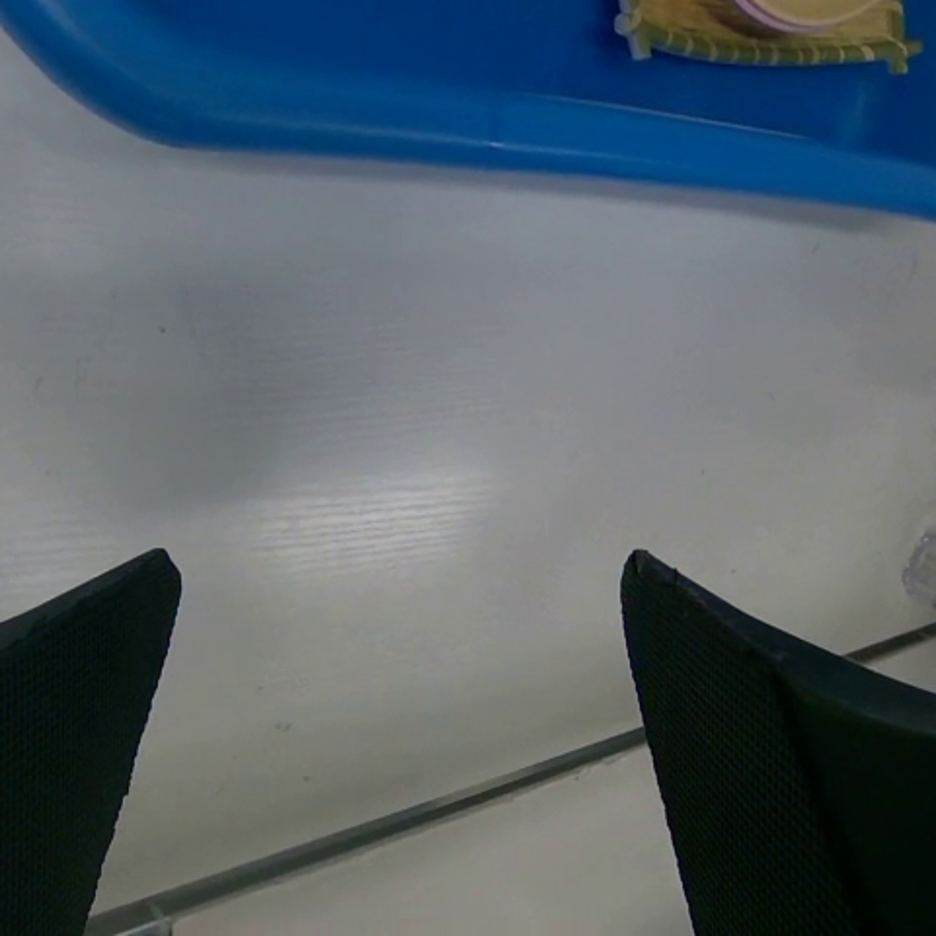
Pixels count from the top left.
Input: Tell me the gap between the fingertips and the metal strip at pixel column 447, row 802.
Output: Roughly 37.6 centimeters.
